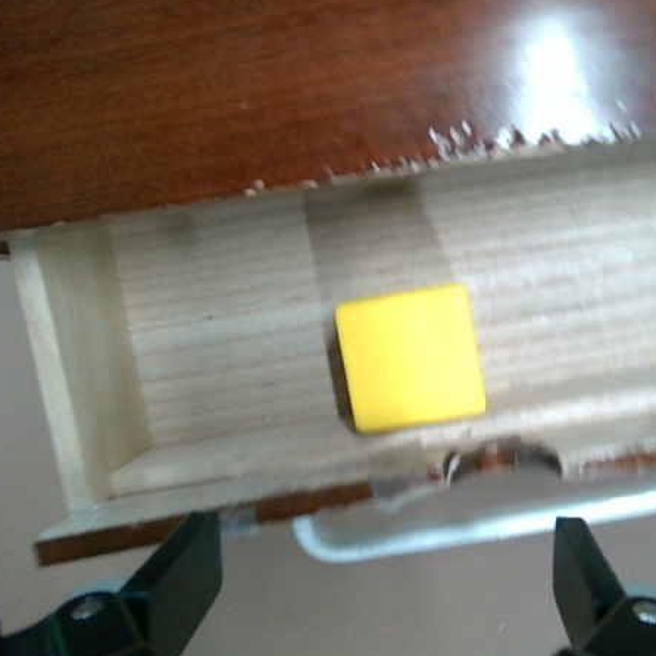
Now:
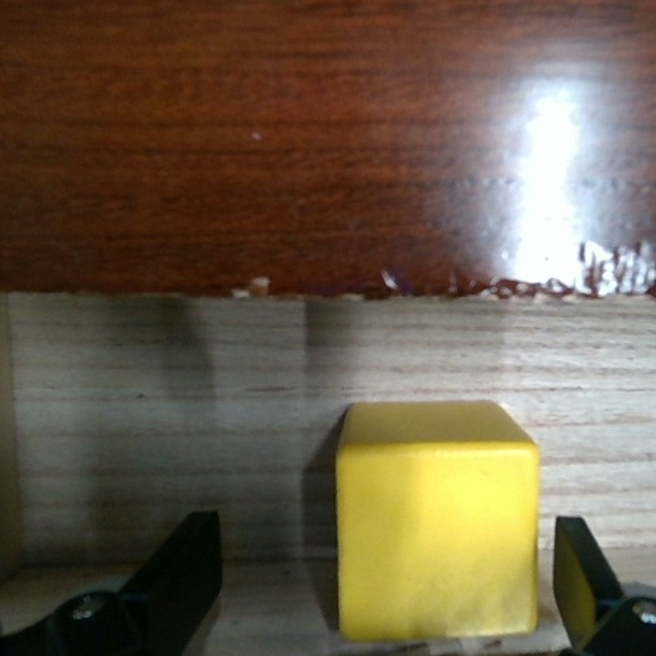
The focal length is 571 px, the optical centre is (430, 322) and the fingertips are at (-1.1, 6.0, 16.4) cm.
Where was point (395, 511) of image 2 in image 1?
[378, 341]
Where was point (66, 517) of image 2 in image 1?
[175, 408]
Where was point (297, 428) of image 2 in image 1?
[319, 323]
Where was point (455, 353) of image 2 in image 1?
[420, 252]
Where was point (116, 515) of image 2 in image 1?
[207, 403]
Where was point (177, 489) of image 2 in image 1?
[244, 378]
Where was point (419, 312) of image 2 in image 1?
[389, 226]
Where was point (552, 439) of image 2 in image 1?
[502, 305]
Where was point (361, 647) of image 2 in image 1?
[375, 445]
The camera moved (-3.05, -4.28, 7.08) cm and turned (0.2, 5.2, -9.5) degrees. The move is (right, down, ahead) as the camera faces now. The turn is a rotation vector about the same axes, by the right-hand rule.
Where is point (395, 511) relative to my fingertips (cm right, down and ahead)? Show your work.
Same point in image 1: (378, 341)
Lens distortion: small
With the camera's turn undone = (378, 341) rotated by (-0.2, -5.2, 9.5) degrees = (323, 330)
Parallax in y = 330 − 511 = -181 px
Pixels from centre = 330 − 322 = 8 px
Depth = (focal length × move down − pixels from centre × move ahead) / parallax = (571 × (-4.28) − 8 × 7.08) / (-181) = (-2443.88 − 56.64) / (-181) = -2500.52 / (-181) = 13.8 cm
Right of the camera = (x − centre x) × depth / focal length = (395 − 430) × 13.8 / 571 = -0.8 cm
Down from the camera = (y − centre y) × depth / focal length = (511 − 322) × 13.8 / 571 = 4.6 cm
Offset = (right, down, depth) − fingertips = (-0.8, 4.6, 13.8) − (-1.1, 6.0, 16.4) = (0.3, -1.4, -2.6) cm
Would closing now pinch that exact spot? maybe
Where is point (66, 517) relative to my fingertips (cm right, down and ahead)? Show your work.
Same point in image 1: (175, 408)
Lens distortion: small
With the camera's turn undone = (175, 408) rotated by (-0.2, -5.2, 9.5) degrees = (98, 364)
Parallax in y = 364 − 517 = -153 px
Pixels from centre = 364 − 322 = 42 px
Depth = (focal length × move down − pixels from centre × move ahead) / parallax = (571 × (-4.28) − 42 × 7.08) / (-153) = (-2443.88 − 297.36) / (-153) = -2741.24 / (-153) = 17.9 cm
Right of the camera = (x − centre x) × depth / focal length = (66 − 430) × 17.9 / 571 = -11.4 cm
Down from the camera = (y − centre y) × depth / focal length = (517 − 322) × 17.9 / 571 = 6.1 cm
Offset = (right, down, depth) − fingertips = (-11.4, 6.1, 17.9) − (-1.1, 6.0, 16.4) = (-10.3, 0.1, 1.5) cm
Would closing now pinch that exact spot? no
